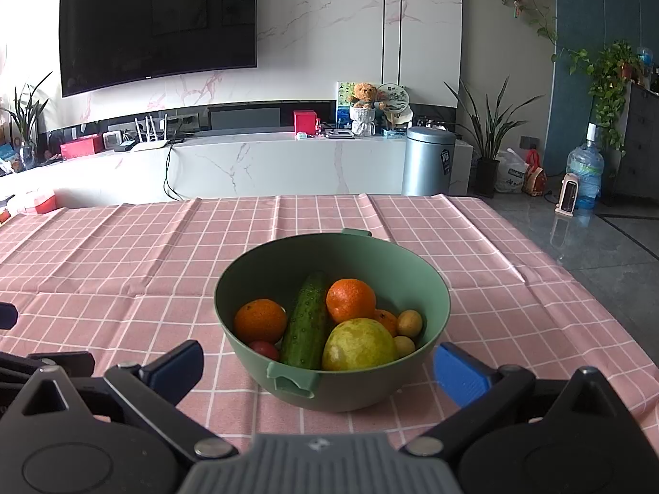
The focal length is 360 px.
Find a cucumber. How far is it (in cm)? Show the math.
Pixel: (305, 334)
Edge pixels: (290, 315), (328, 323)
Apparent span = sqrt((328 - 290)**2 + (323 - 315)**2) = 39 px
Real span ~ 3.4 cm
Distance = focal length * real span / apparent span = 360 * 3.4 / 39 = 31.4 cm
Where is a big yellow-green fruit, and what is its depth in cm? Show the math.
Pixel: (358, 343)
Edge pixels: (324, 347), (393, 339)
Apparent span = sqrt((393 - 324)**2 + (347 - 339)**2) = 69 px
Real span ~ 5.4 cm
Distance = focal length * real span / apparent span = 360 * 5.4 / 69 = 28.2 cm
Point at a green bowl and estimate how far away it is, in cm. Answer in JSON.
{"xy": [273, 271], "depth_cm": 36.5}
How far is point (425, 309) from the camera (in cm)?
31.9
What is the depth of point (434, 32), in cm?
172.8
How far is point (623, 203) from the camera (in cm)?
213.9
